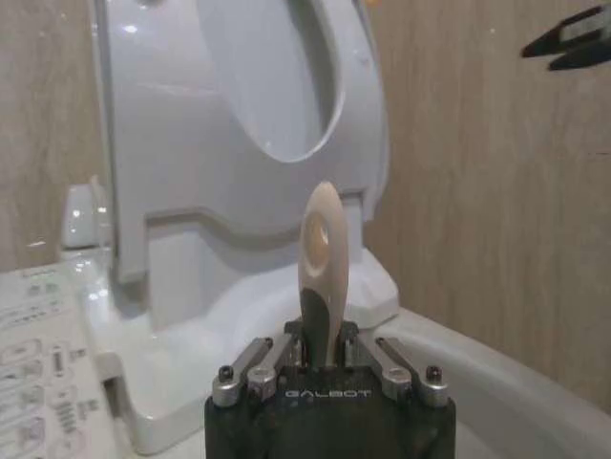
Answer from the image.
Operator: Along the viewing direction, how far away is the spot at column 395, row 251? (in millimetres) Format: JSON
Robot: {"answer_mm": 825}
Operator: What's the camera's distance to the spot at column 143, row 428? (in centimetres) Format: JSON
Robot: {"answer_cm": 26.0}
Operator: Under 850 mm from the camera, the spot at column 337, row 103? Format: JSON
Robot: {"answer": true}
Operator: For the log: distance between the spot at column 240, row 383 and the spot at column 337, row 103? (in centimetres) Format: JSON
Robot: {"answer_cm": 35.3}
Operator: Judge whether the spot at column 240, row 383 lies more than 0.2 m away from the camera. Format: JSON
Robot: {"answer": false}
